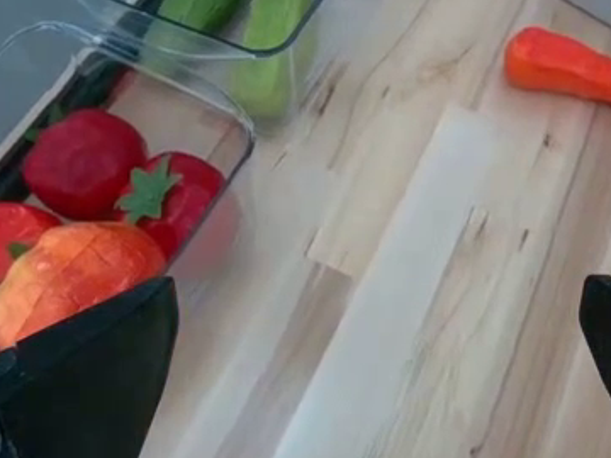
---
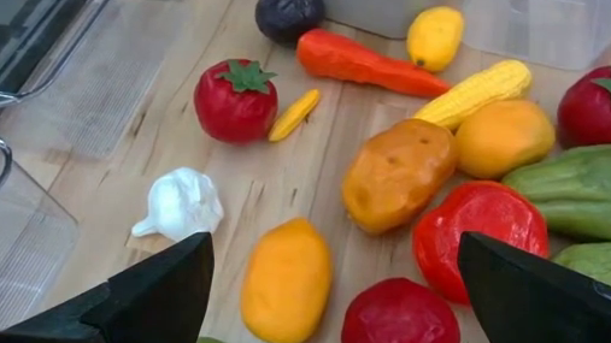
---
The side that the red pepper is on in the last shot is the right.
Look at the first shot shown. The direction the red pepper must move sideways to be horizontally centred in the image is right.
